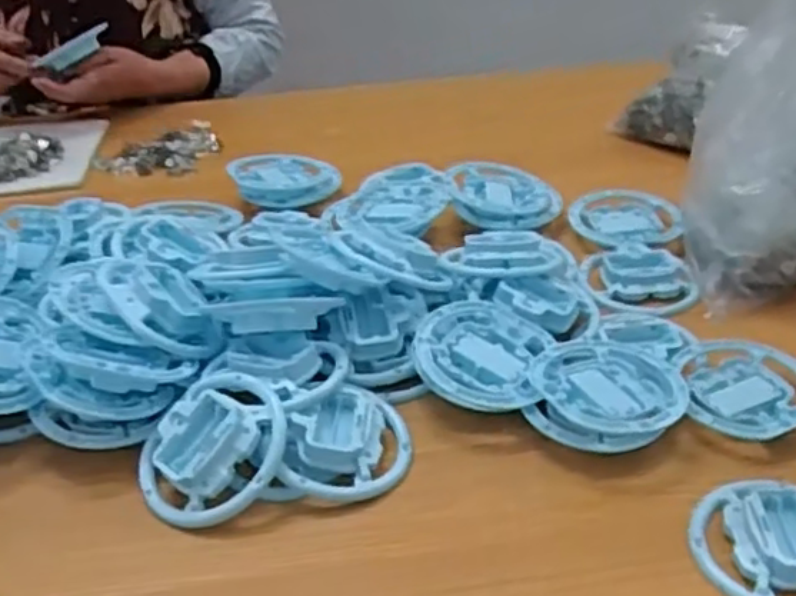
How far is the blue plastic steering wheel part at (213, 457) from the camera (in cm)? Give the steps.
Edge pixels: (212, 375), (211, 526)
True size ≈ 9.8 cm
Size in the image = √((212 - 211)² + (526 - 375)²) = 151 px
Focal length ≈ 880 px
Distance from the camera = focal length · true size / size in the image = 880 · 9.8 / 151 = 57.1 cm
